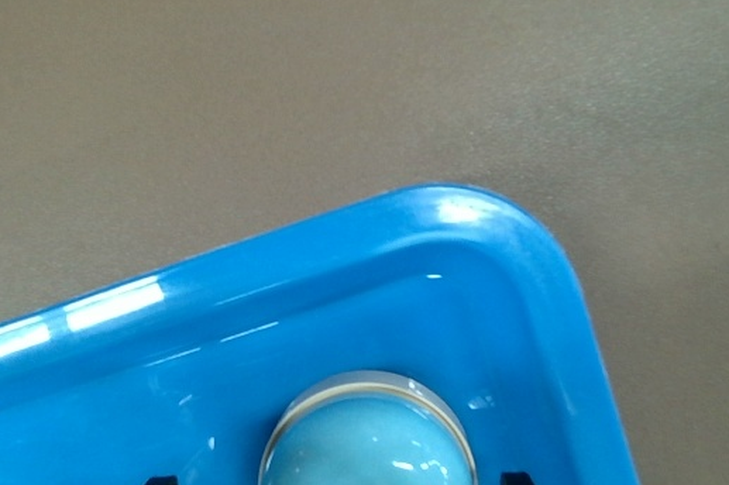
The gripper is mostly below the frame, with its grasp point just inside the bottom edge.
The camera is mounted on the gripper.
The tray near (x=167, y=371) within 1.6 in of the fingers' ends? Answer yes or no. No
